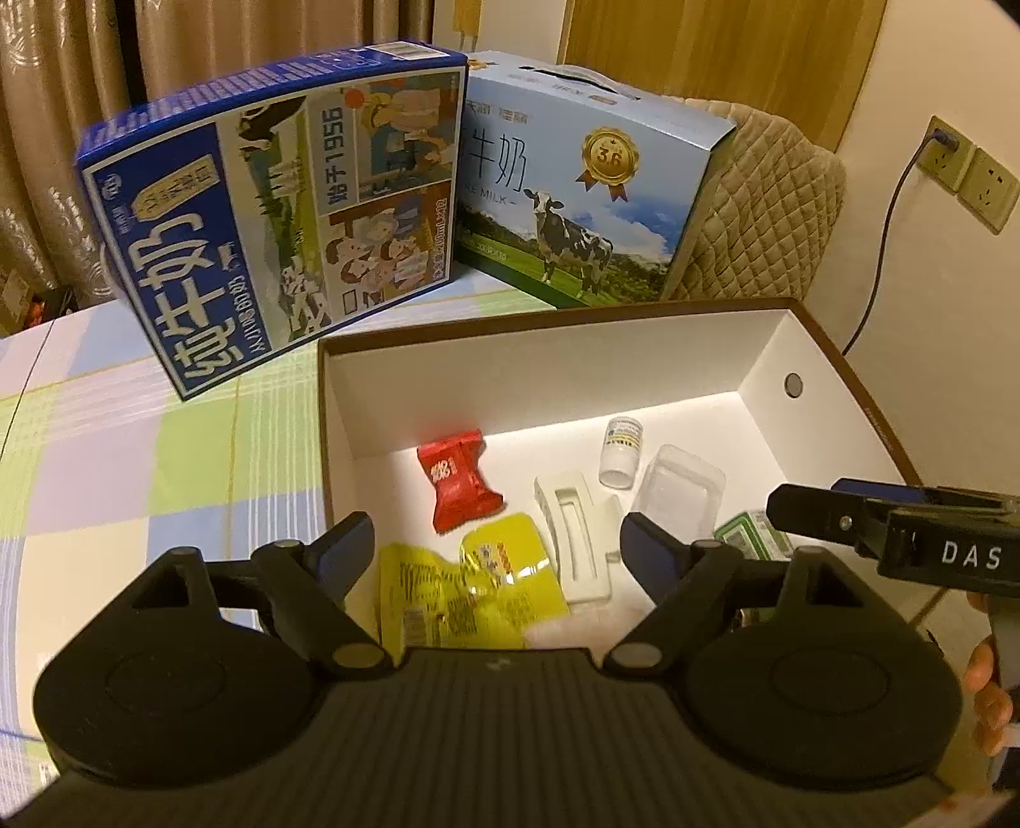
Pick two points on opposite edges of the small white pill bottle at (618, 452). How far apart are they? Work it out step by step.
Real span ≈ 2.9 cm
Edges: (602, 450), (641, 456)
Apparent span = √((641 − 602)² + (456 − 450)²) = 39 px
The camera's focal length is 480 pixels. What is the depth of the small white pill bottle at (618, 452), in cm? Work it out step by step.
Depth = focal length × real span / apparent span = 480 × 2.9 / 39 = 35.7 cm
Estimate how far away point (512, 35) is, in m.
0.495
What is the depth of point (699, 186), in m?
0.300
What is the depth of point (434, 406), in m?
0.309
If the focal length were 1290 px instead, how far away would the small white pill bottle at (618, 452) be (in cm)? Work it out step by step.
Depth = focal length × real span / apparent span = 1290 × 2.9 / 39 = 95.9 cm
